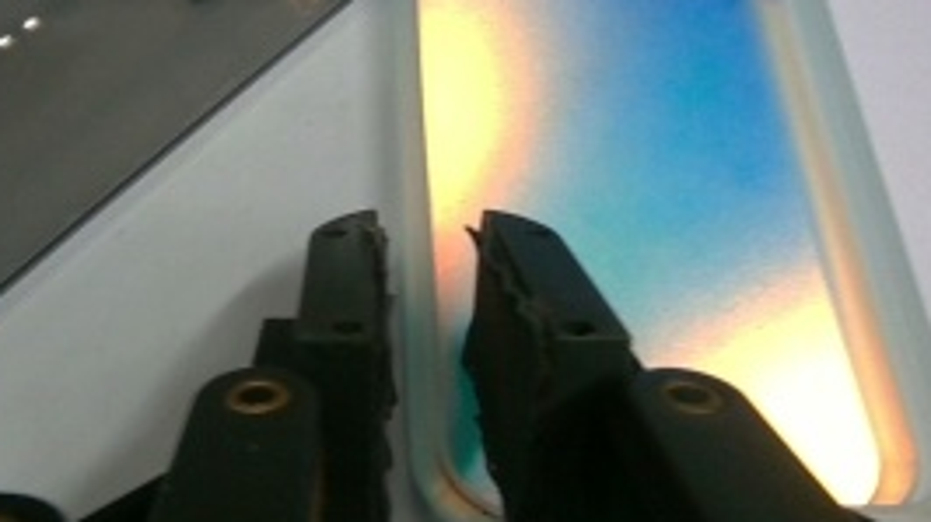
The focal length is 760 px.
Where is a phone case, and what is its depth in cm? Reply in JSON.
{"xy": [642, 120], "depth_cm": 13.0}
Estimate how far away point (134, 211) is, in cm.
11.9
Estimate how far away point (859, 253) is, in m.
0.121
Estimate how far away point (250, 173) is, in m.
0.122
